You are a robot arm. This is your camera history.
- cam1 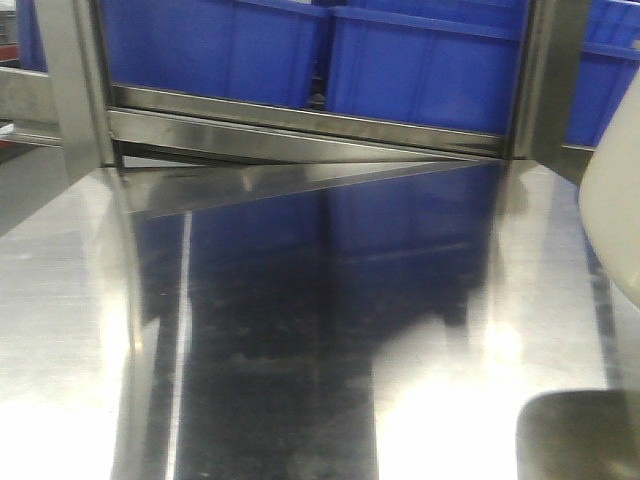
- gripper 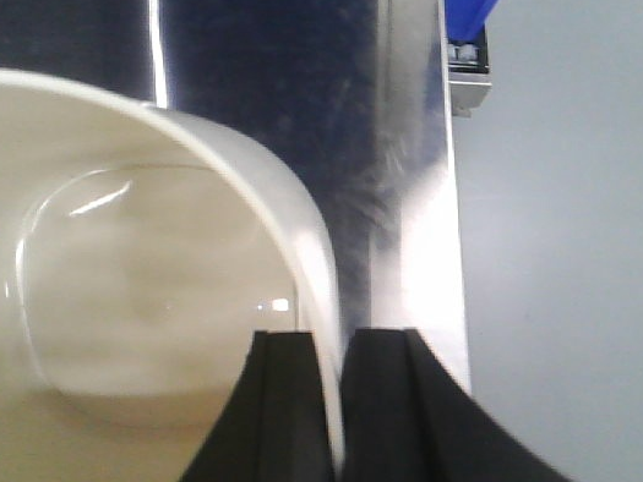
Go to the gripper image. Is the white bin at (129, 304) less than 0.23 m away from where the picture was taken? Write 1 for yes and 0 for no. 1
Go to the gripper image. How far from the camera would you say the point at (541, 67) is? 1.206 m
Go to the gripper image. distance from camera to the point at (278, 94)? 0.320 m
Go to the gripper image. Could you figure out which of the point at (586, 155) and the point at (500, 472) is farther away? The point at (586, 155)
